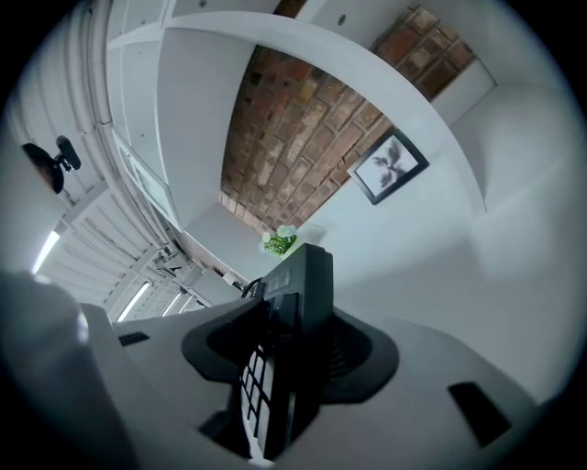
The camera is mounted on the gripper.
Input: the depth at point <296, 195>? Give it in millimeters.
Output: approx. 554mm
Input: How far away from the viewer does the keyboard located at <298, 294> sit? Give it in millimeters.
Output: approx. 87mm
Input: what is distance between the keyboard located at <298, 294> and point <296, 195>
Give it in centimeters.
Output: approx. 50.4cm
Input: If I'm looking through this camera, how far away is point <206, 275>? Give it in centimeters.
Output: approx. 231.0cm
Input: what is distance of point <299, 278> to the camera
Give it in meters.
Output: approx. 0.094m
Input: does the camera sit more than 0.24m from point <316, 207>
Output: yep
